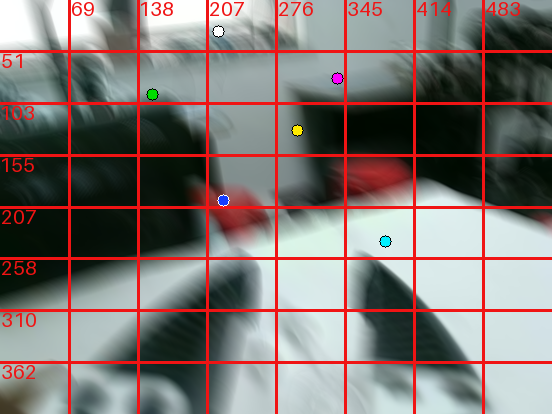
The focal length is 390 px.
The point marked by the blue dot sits 1.62 metres from the camera.
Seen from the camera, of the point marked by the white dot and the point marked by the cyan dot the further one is the point marked by the white dot.
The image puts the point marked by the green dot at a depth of 1.99 metres.
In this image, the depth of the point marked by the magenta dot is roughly 2.29 metres.
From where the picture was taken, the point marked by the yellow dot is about 2.31 metres away.
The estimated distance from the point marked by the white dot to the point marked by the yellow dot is 0.68 metres.
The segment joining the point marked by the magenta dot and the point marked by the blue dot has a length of 1.14 metres.
